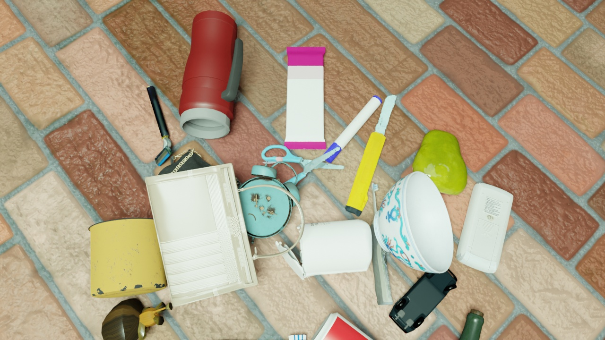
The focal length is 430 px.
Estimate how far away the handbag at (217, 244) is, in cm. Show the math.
Edge pixels: (199, 168), (225, 293)
True size across the view ~ 17.1 cm
Size in pixels = sqrt((225 - 199)**2 + (293 - 168)**2) = 128 px
Depth = focal length * true size / size in pixels = 430 * 17.1 / 128 = 57.4 cm
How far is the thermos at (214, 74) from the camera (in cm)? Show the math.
Edge pixels: (222, 12), (200, 138)
True size across the view ~ 20.6 cm
Size in pixels = sqrt((222 - 200)**2 + (138 - 12)**2) = 128 px
Depth = focal length * true size / size in pixels = 430 * 20.6 / 128 = 69.2 cm
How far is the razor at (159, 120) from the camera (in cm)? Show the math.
Edge pixels: (152, 85), (161, 165)
True size across the view ~ 13.1 cm
Size in pixels = sqrt((161 - 152)**2 + (165 - 85)**2) = 81 px
Depth = focal length * true size / size in pixels = 430 * 13.1 / 81 = 69.5 cm
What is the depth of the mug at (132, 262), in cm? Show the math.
Edge pixels: (126, 218), (126, 296)
True size across the view ~ 10.9 cm
Size in pixels = 296 - 218 = 78 px
Depth = focal length * true size / size in pixels = 430 * 10.9 / 78 = 60.1 cm
